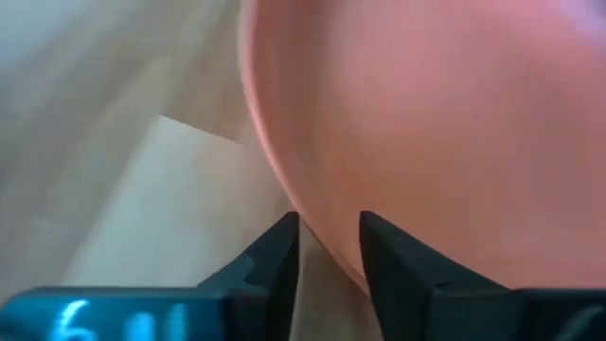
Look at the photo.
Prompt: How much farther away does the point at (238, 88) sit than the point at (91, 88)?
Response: About 1.2 inches.

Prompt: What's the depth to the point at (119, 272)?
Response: About 3.4 inches.

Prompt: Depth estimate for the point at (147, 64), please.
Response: About 5.0 inches.

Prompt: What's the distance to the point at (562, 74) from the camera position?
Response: About 6.5 inches.

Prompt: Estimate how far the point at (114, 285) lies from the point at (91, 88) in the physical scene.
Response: About 2.9 inches.

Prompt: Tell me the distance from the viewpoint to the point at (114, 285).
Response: About 3.3 inches.

